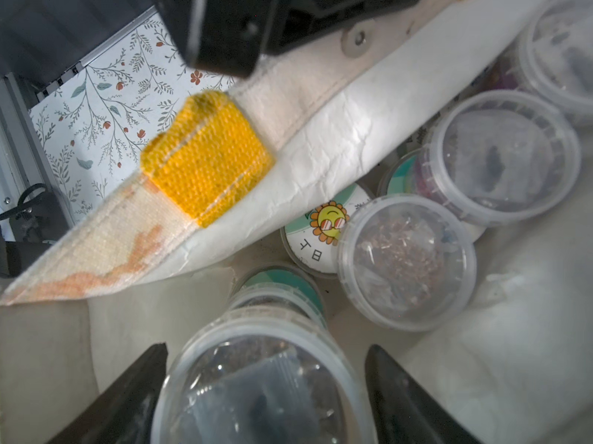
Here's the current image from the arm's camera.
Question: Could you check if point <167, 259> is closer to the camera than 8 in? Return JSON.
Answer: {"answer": true}

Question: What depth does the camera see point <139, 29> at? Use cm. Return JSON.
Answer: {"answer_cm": 34.2}

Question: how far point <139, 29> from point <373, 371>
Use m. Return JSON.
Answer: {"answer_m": 0.480}

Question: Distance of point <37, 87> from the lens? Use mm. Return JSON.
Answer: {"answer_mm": 356}

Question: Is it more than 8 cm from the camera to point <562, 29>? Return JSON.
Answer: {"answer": true}

